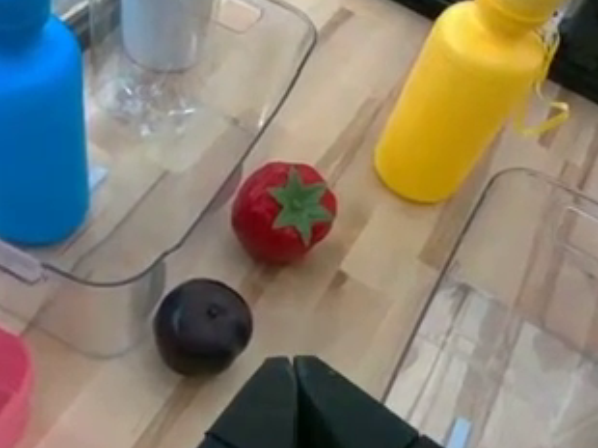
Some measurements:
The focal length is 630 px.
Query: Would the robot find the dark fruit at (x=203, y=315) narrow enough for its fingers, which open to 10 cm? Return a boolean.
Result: True
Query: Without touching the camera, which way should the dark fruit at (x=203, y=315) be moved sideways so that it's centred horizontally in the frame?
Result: Right
